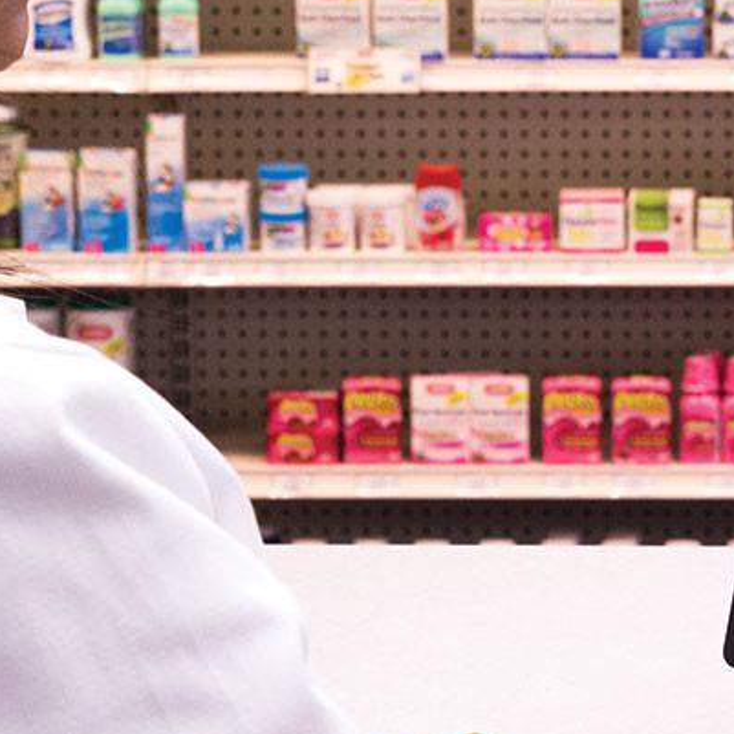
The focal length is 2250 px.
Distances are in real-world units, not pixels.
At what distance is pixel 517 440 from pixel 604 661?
8.51 feet

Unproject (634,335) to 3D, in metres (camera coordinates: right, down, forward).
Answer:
(0.51, -0.06, 4.32)

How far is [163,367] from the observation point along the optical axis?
4421mm

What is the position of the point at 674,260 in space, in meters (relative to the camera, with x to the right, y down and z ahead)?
(0.53, -0.18, 3.83)

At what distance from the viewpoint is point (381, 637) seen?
1477 millimetres

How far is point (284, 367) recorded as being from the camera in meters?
4.43

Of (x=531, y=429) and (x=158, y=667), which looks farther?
(x=531, y=429)

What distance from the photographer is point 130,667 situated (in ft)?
2.06

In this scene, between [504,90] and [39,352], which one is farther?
[504,90]

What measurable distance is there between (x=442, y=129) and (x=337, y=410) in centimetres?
59

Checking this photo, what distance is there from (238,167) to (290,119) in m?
0.14

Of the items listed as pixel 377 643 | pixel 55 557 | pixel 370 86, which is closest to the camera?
pixel 55 557

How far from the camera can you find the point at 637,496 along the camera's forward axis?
402cm

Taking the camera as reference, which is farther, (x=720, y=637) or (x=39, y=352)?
(x=720, y=637)

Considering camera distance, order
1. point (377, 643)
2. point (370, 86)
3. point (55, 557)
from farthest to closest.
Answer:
point (370, 86) > point (377, 643) > point (55, 557)

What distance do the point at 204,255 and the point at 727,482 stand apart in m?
0.99

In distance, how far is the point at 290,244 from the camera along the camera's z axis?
394 cm

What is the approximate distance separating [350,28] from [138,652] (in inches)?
131

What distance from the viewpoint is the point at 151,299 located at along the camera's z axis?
439 centimetres

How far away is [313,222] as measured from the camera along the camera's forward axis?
3.93m

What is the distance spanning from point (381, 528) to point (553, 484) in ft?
1.63

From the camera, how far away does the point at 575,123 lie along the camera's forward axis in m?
4.24

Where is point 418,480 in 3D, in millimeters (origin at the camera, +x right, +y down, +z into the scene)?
(91, 200, 3996)
